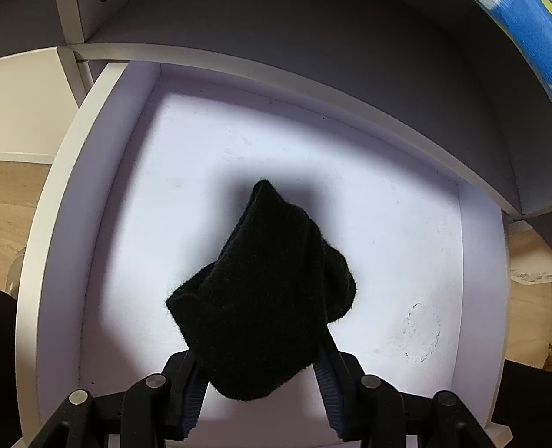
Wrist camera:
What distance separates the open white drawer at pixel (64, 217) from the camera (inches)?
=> 5 inches
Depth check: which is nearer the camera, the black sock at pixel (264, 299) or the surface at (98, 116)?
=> the black sock at pixel (264, 299)
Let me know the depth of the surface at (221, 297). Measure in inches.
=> 4 inches
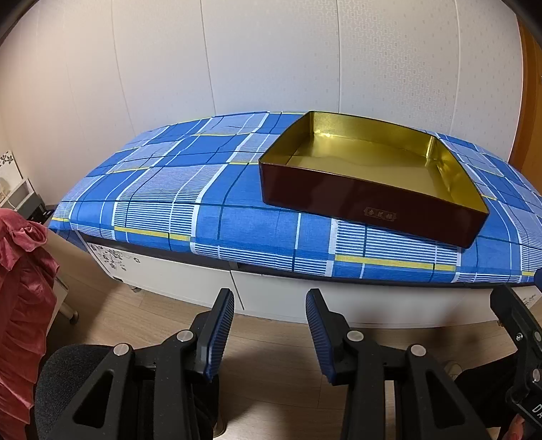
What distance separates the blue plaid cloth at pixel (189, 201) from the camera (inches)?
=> 11 inches
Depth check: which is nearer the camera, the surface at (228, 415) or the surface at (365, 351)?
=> the surface at (365, 351)
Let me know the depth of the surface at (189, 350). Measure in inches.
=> 3 inches
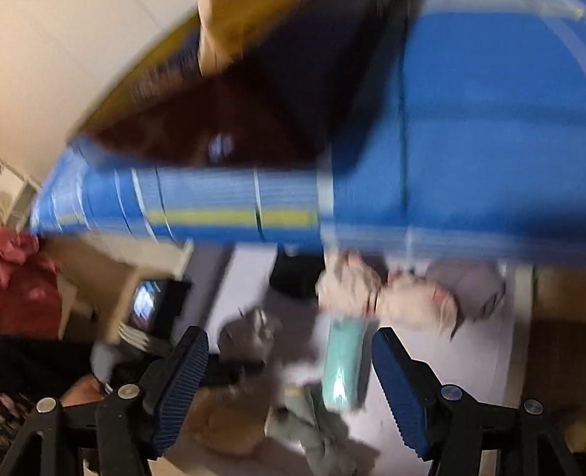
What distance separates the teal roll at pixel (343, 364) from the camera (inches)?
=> 13 inches
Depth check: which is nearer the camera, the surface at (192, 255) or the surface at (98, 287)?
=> the surface at (192, 255)
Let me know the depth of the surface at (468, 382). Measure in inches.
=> 10 inches
